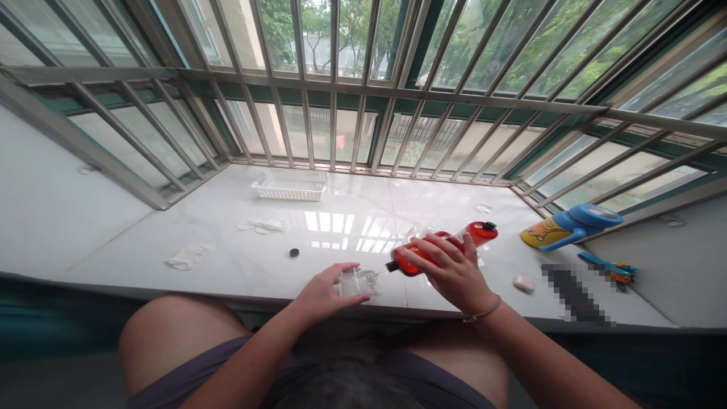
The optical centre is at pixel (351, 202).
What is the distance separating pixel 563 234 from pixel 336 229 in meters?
1.147

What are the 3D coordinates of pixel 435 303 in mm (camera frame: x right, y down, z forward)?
(207, 329, 431)

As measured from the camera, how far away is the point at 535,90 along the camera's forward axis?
58.0 centimetres

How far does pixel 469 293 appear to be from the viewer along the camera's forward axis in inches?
10.98

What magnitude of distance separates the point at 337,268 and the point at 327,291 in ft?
0.174

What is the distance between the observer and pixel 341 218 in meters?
1.252

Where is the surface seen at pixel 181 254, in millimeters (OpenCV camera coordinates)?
(-456, 185, 469)

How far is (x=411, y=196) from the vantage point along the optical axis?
989mm

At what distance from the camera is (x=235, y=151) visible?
0.867 m

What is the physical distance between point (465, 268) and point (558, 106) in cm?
77.5

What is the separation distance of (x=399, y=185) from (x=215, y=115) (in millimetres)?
898

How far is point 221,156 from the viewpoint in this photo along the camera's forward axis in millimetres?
837

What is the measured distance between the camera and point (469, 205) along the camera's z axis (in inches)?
38.71

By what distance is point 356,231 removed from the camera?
1.587 m

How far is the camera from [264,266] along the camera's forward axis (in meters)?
0.460

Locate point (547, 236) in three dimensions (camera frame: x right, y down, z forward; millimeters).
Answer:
(602, 141, 540)
